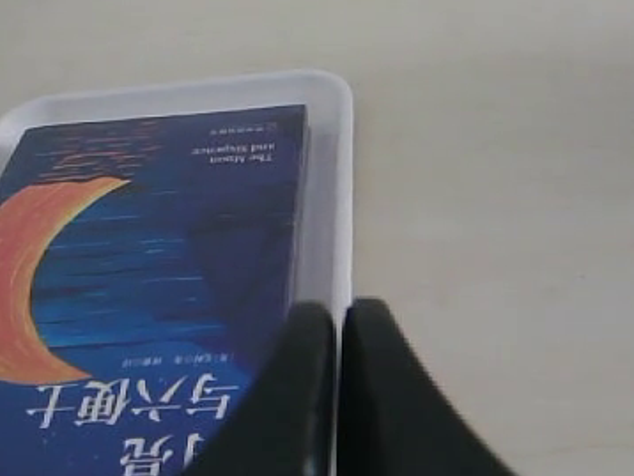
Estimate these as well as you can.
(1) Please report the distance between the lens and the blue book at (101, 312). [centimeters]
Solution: 35.1 centimeters.
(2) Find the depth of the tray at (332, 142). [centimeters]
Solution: 42.1 centimeters.
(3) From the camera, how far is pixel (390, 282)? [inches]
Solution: 14.1 inches.
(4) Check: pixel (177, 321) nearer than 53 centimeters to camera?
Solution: Yes.
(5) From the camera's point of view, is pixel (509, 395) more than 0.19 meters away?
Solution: Yes.
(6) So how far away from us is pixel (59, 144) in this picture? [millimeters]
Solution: 440 millimeters.
